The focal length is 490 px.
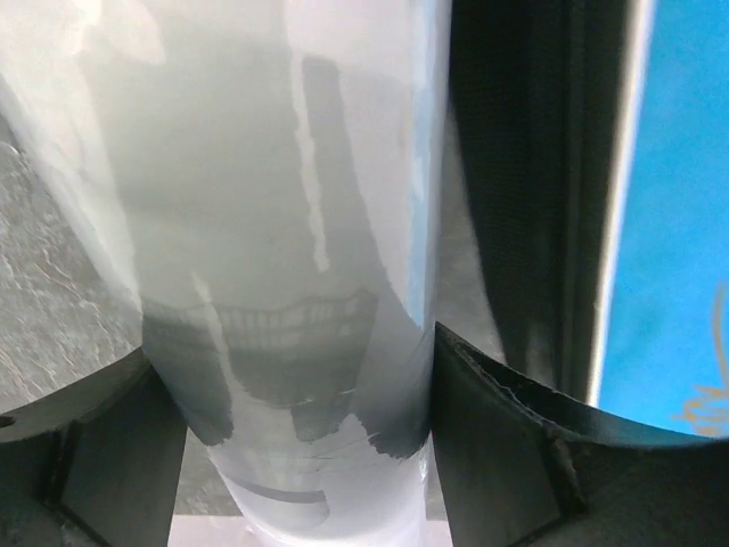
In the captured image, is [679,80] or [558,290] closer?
[679,80]

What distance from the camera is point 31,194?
0.431 ft

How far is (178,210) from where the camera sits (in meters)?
0.067

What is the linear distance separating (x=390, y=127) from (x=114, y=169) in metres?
0.038

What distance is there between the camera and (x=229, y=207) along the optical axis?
0.067 m

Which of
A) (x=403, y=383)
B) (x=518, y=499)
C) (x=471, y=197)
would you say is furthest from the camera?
(x=471, y=197)

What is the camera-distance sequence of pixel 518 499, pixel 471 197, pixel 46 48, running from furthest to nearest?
pixel 471 197 → pixel 518 499 → pixel 46 48

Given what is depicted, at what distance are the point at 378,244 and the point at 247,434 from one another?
2.15 inches

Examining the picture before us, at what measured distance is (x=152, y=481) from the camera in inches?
3.84

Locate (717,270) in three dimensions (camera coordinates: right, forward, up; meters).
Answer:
(0.105, 0.158, 0.001)

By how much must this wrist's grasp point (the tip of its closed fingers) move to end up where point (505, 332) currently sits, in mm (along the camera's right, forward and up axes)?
(73, 58, -7)

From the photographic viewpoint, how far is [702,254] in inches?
5.99

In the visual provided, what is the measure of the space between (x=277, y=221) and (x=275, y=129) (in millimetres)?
14

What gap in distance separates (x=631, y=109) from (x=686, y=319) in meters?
0.091

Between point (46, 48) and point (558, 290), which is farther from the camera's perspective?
point (558, 290)

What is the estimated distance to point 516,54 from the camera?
0.116m

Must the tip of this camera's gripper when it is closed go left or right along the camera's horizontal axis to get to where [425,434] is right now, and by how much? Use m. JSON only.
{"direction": "right", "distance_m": 0.033}

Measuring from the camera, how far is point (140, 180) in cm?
6.4

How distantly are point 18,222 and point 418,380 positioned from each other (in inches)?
4.86

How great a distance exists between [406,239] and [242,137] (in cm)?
3.4

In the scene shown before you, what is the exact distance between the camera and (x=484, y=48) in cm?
11.7

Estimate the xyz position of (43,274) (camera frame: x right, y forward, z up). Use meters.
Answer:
(-0.105, 0.150, 0.000)

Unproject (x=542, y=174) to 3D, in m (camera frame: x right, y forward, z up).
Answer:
(0.047, 0.135, 0.026)

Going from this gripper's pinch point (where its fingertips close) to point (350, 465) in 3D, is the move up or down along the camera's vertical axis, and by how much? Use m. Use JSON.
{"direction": "down", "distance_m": 0.028}

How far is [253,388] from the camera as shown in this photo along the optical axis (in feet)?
0.304

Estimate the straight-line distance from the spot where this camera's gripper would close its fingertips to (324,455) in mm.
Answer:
46

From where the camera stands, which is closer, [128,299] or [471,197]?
[128,299]
